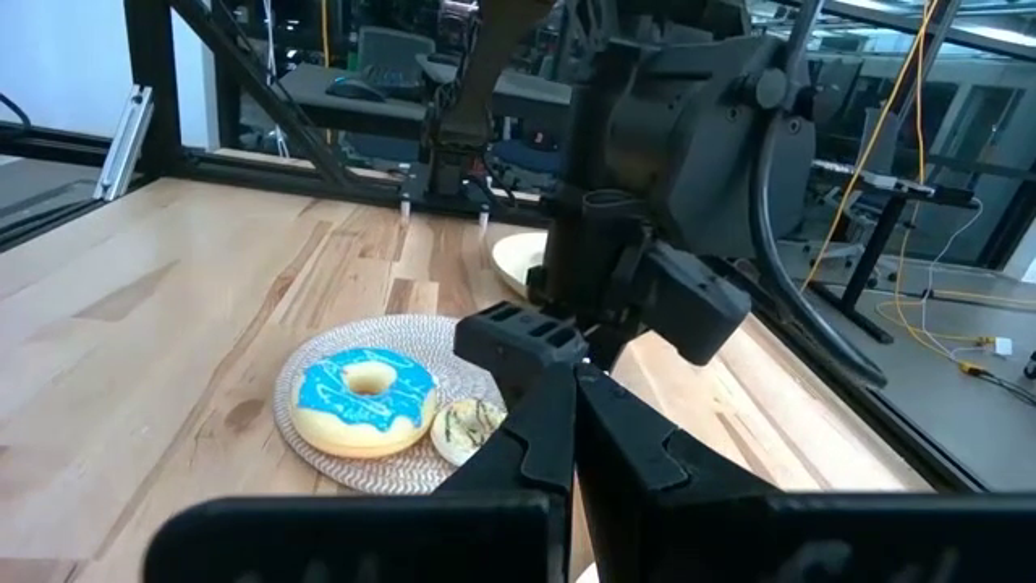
The donut at <365, 389> has a width of 8.1 centimeters.
The donut at <365, 389> sits 31.7 centimeters from the camera.
The tan plate at <520, 248> and the donut at <365, 389> sit about 33.8 centimeters from each other.
